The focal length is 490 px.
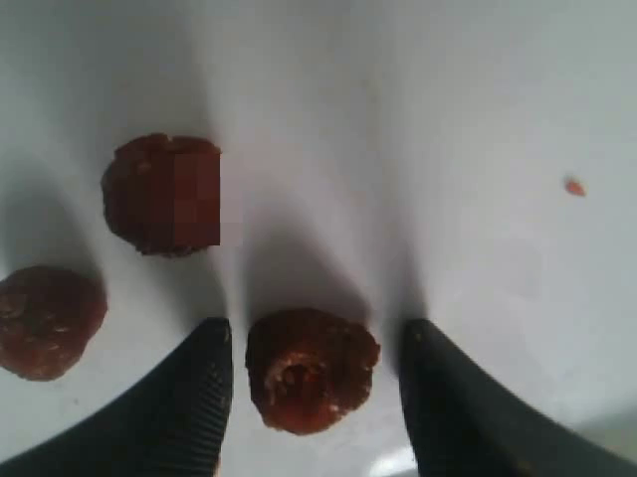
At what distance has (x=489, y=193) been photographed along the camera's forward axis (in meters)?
0.12

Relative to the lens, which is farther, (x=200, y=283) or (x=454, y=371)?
(x=200, y=283)

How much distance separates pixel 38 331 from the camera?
0.11m

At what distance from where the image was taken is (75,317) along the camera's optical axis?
0.11 meters

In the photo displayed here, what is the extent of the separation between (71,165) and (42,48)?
0.03 metres

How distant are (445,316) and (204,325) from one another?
0.06m

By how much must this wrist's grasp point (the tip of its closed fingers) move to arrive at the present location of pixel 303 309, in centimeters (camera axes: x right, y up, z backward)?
(-0.3, 0.9, -0.1)

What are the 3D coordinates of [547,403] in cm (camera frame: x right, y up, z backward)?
(5.9, -4.7, -12.6)

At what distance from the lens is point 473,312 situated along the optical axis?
12.1 centimetres

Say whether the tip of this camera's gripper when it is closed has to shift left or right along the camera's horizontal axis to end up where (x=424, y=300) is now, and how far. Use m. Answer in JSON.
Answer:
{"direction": "right", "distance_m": 0.027}

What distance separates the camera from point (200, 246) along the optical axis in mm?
103

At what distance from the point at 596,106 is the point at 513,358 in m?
0.06

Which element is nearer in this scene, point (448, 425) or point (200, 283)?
point (448, 425)

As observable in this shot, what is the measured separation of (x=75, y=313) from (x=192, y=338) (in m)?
0.03

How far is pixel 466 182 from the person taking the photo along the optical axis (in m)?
0.11

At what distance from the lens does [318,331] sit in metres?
0.11

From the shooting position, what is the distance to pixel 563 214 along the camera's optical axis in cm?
11.5

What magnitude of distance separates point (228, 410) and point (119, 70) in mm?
82

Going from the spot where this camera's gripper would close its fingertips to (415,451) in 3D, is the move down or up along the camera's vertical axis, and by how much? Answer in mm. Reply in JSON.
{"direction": "down", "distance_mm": 19}

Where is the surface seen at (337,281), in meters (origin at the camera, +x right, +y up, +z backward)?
(0.005, -0.016, -0.121)

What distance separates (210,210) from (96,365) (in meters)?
0.06

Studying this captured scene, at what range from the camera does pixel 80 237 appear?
0.399 ft

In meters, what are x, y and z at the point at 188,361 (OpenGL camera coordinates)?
(-0.024, -0.027, -0.093)

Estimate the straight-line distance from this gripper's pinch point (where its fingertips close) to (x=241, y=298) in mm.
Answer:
22

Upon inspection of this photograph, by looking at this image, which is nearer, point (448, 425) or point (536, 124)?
point (448, 425)
